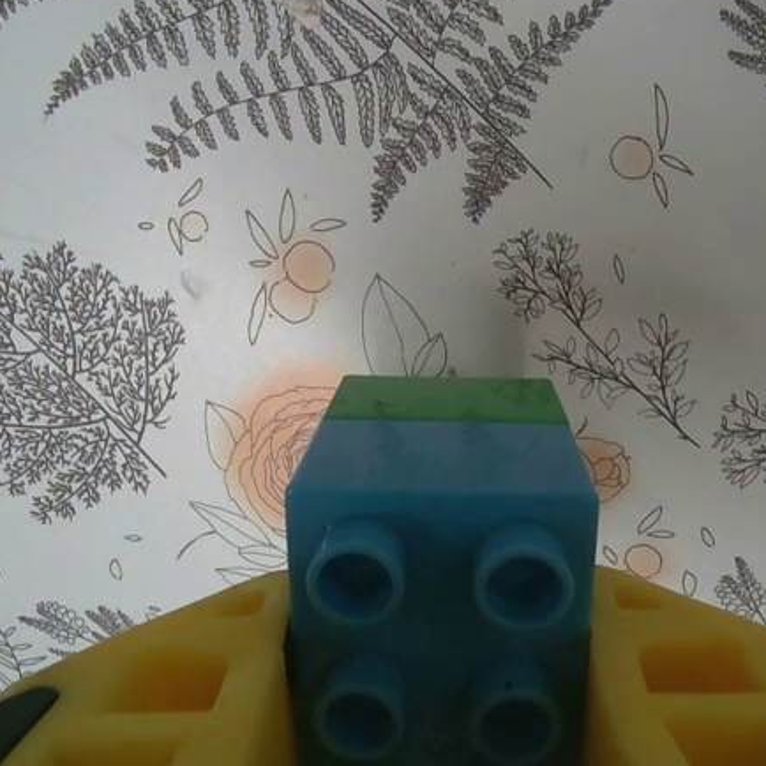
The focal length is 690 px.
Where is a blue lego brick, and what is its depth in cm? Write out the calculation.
Location: (442, 537)
Endpoints: (292, 593), (590, 593)
Size in pixels = 590 - 292 = 298 px
Actual size: about 3.2 cm
Depth = focal length * actual size / size in pixels = 690 * 3.2 / 298 = 7.4 cm
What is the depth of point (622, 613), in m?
0.077
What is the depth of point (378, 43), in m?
0.129
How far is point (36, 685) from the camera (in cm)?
6.4
